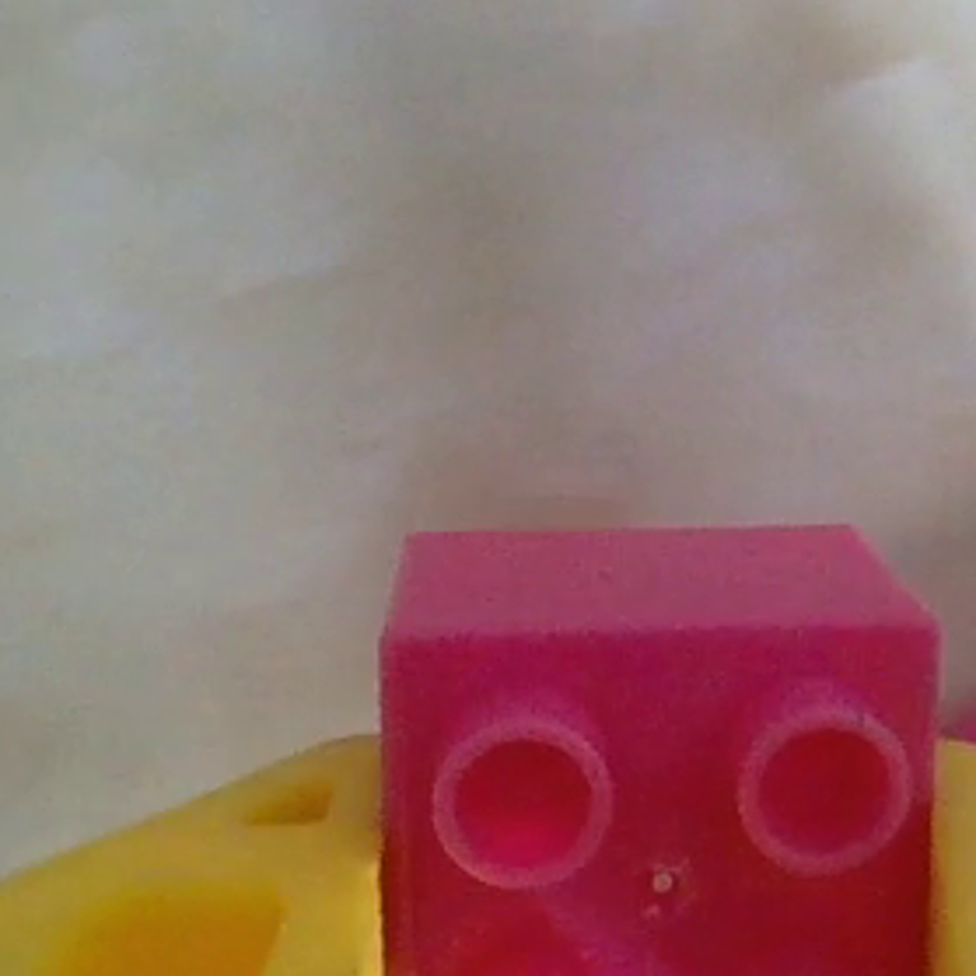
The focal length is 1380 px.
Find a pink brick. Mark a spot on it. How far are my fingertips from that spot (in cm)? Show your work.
Where the fingertips would meet: pixel (656, 821), depth ≈ 9.4 cm
Pink brick: pixel (655, 736), depth ≈ 7.1 cm
Ahead = object depth - fingertip depth = 7.1 - 9.4 = -2.3 cm
Right of the fingertips ≈ 0.0 cm
Down from the fingertips ≈ -1.3 cm
Total distance = √(ahead² + right² + down²) = √((-2.3)² + 0.0² + (-1.3)²) = 2.6 cm
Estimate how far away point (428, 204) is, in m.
0.115
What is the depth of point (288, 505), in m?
0.114
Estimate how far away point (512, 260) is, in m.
0.117
